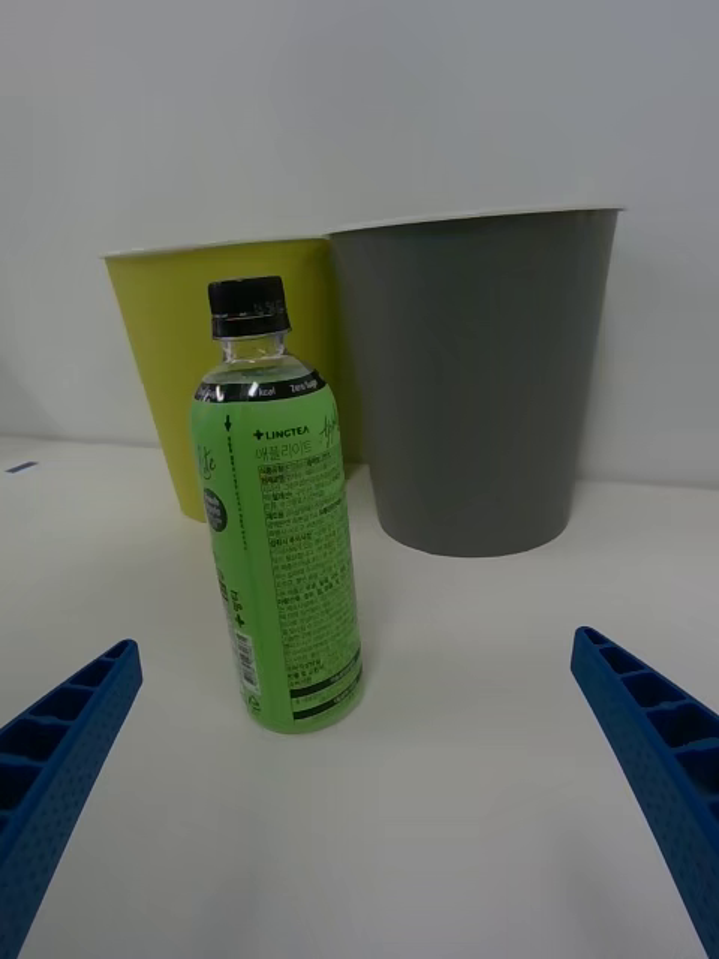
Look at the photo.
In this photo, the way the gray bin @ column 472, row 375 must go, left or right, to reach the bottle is left.
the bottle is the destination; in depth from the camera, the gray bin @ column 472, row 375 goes closer
